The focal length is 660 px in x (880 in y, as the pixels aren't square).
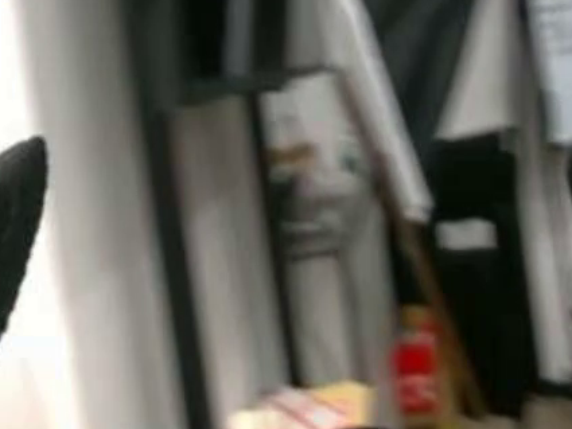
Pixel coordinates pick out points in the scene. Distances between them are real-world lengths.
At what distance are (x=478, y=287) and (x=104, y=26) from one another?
2.019 m

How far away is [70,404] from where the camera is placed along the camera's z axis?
2.275 ft

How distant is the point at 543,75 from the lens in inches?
94.66

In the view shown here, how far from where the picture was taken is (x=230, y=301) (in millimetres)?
1093

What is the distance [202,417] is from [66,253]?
0.826 feet

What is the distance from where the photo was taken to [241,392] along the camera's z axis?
1.090 metres

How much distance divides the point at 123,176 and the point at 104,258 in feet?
0.324

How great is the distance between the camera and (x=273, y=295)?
1235mm

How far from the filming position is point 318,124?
2393mm

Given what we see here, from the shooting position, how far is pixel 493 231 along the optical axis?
2.570m

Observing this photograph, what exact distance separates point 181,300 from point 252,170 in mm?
435

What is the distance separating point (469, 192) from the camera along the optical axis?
261.0cm

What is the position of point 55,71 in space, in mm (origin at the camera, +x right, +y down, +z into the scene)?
(-259, -120, 711)

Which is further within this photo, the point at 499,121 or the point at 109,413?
the point at 499,121

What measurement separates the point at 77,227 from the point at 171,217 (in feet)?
0.500

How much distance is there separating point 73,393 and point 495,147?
2136mm

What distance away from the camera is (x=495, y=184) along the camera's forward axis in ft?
8.380

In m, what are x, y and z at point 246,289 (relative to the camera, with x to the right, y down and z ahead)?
(-0.072, 0.098, 1.168)

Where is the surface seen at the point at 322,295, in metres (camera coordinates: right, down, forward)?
(0.093, 0.159, 1.794)
